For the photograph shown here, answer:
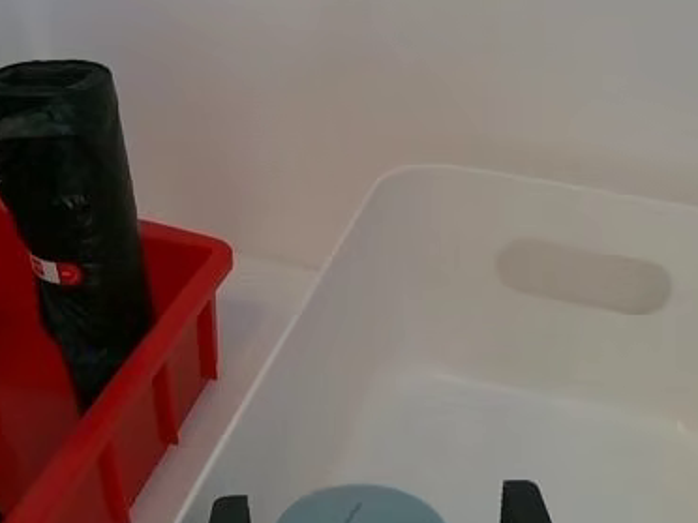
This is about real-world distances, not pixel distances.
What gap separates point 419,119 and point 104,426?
0.747ft

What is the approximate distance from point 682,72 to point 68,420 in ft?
1.08

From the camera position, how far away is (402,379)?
0.37 meters

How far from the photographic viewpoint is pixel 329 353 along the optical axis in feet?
0.92

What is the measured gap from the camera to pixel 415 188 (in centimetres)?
33.1

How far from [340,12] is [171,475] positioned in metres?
0.24

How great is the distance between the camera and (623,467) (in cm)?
33.4

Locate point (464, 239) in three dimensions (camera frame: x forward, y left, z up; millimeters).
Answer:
(343, -54, 10)

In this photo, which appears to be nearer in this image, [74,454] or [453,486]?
[74,454]

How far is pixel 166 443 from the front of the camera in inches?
13.10

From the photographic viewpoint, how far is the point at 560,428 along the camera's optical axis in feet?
1.16

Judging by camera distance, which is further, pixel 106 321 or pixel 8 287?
pixel 8 287

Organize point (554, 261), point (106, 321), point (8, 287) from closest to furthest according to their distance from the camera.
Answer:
point (106, 321)
point (554, 261)
point (8, 287)

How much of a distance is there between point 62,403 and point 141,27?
0.683 feet

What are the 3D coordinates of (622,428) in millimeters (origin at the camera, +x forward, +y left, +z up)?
(353, -132, -81)

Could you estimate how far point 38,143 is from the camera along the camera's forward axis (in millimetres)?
261

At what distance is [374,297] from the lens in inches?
13.16

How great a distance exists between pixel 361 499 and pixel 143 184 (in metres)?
0.35

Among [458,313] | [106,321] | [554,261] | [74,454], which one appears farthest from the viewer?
[458,313]

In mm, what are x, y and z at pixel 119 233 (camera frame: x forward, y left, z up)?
(293, 91, 11)

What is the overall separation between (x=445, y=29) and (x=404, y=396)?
182mm

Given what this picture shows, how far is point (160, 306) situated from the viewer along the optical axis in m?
0.35

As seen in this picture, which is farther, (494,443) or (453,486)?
(494,443)
